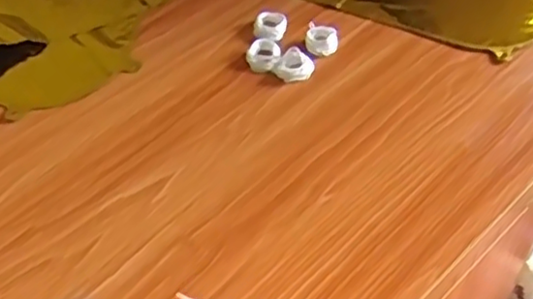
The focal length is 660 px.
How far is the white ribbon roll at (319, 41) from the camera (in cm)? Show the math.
Endpoints: (321, 25), (321, 57)
Actual span ≈ 2.8 cm
Apparent span = 57 - 25 = 32 px
Distance from the camera = focal length * actual span / apparent span = 660 * 2.8 / 32 = 57.7 cm
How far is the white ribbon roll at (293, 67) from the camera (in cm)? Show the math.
Endpoints: (306, 54), (283, 82)
Actual span ≈ 3.0 cm
Apparent span = sqrt((306 - 283)^2 + (82 - 54)^2) = 36 px
Distance from the camera = focal length * actual span / apparent span = 660 * 3.0 / 36 = 55.0 cm
